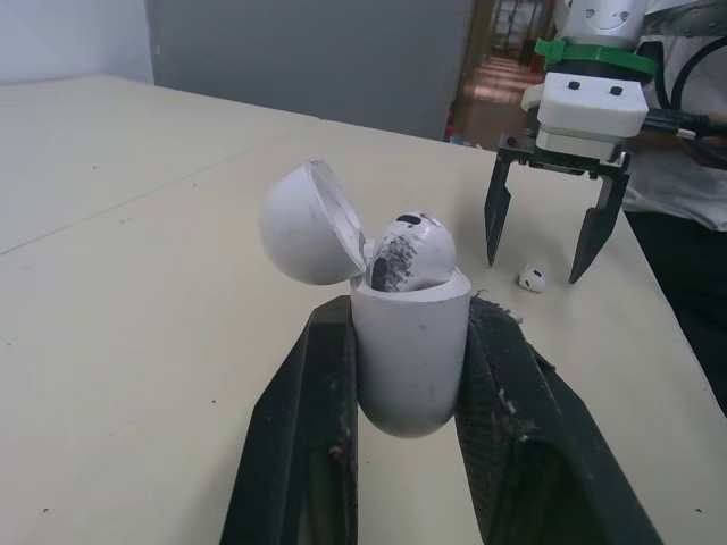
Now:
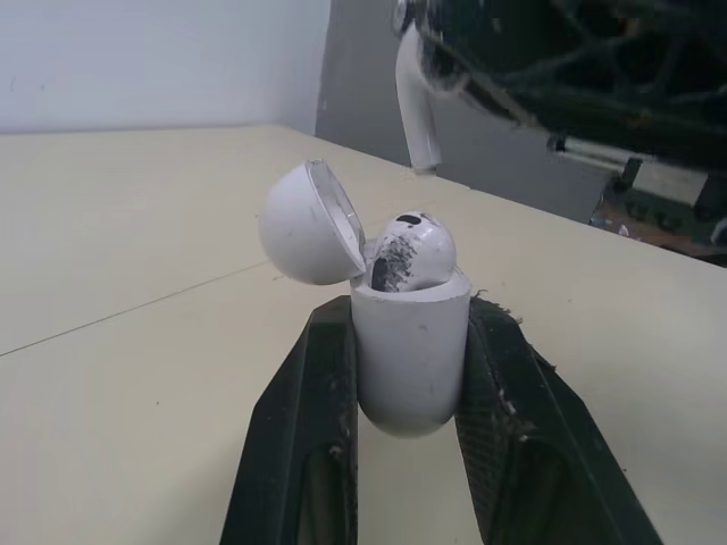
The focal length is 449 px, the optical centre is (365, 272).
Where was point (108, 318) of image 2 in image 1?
out of view
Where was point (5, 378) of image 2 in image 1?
out of view
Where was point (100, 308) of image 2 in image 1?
out of view
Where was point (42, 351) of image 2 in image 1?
out of view
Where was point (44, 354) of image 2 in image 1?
out of view
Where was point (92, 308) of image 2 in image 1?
out of view
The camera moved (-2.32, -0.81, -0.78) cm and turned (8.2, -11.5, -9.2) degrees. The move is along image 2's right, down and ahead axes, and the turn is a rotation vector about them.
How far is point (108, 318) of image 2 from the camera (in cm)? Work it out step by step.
In image 1: out of view, so can't triangulate
Estimated depth ~ 22.5 cm
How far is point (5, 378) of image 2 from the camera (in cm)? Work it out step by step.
In image 1: out of view, so can't triangulate
Estimated depth ~ 17.9 cm
